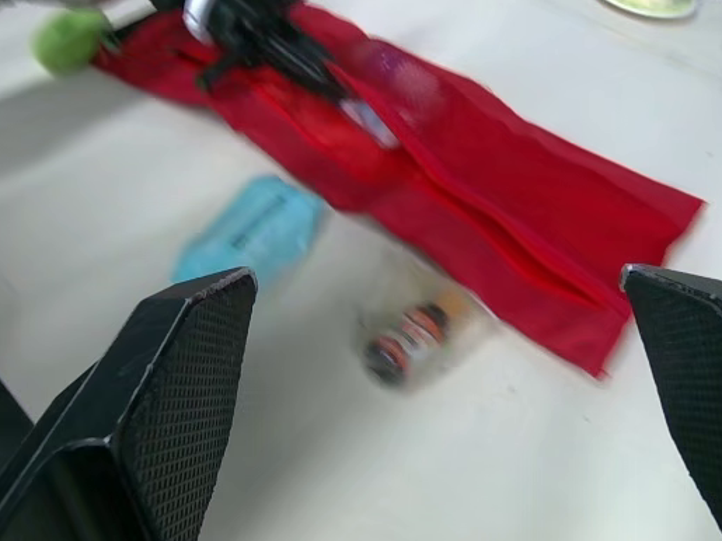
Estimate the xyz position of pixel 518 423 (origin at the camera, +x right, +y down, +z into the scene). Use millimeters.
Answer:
(77, 75, 268)

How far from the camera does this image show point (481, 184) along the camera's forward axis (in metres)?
0.36

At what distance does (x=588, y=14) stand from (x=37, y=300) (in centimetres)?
55.9

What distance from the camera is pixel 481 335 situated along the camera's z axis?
298mm

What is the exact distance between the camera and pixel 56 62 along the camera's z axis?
427 mm

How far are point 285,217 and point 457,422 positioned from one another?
0.509 feet

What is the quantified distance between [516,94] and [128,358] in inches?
17.17

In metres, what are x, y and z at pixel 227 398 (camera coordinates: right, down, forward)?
(-0.021, 0.020, 0.087)

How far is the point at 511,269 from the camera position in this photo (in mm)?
320

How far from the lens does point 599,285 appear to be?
0.30 meters

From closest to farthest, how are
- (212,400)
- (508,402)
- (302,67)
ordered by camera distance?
1. (212,400)
2. (508,402)
3. (302,67)

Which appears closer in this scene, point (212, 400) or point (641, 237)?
point (212, 400)

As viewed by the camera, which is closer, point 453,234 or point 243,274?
point 243,274

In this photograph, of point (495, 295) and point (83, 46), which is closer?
point (495, 295)

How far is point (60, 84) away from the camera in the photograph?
0.42 m

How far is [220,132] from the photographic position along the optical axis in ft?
1.30

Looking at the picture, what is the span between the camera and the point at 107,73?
43.0cm

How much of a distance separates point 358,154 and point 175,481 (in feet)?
1.07

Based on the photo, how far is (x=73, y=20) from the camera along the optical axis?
0.43 metres

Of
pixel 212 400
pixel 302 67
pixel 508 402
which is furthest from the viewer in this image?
pixel 302 67

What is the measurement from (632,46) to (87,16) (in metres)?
0.49

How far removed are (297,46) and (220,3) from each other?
56mm

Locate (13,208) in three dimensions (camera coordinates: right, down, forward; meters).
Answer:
(-0.218, -0.039, 0.347)
